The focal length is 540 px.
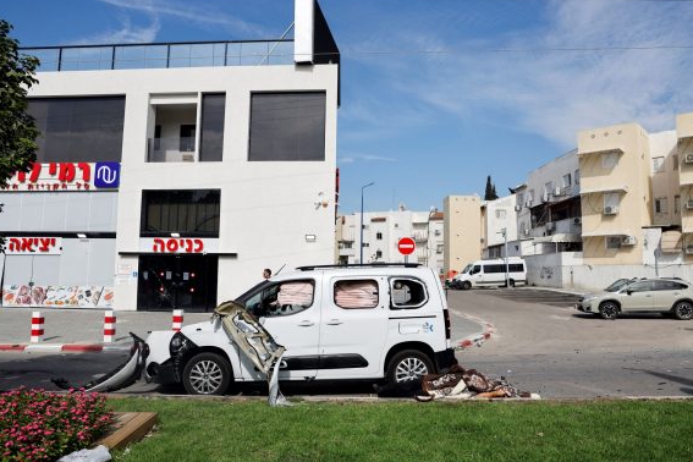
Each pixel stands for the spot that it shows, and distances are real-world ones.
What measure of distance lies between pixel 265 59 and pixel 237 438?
22.8 meters

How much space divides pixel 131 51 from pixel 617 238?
126 feet

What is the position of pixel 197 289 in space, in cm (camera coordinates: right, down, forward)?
(-668, 260, 2455)

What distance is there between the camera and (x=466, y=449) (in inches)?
193

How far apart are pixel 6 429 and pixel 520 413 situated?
495 cm

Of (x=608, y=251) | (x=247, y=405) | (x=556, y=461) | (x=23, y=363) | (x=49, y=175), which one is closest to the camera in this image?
(x=556, y=461)

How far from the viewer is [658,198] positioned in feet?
154

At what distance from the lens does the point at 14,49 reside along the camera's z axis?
6709mm

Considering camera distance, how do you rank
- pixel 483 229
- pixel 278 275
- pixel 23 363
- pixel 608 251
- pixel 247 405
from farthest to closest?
pixel 483 229 > pixel 608 251 > pixel 23 363 > pixel 278 275 > pixel 247 405

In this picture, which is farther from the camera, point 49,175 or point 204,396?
point 49,175

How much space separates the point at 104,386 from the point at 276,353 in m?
2.51

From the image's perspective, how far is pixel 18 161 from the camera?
662 cm

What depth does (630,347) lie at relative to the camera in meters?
13.6

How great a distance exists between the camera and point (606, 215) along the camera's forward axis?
44338mm

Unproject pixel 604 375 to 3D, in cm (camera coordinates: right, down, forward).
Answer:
(457, 257, 961)

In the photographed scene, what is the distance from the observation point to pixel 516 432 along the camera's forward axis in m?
5.40

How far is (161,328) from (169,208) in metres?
8.12

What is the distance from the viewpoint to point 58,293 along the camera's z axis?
24830 mm

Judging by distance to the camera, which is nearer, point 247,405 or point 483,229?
point 247,405

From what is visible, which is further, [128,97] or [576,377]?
[128,97]

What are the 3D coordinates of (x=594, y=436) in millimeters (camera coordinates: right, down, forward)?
(2379, 1975, 5206)

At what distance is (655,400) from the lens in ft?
22.1

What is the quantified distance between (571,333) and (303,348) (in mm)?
11973
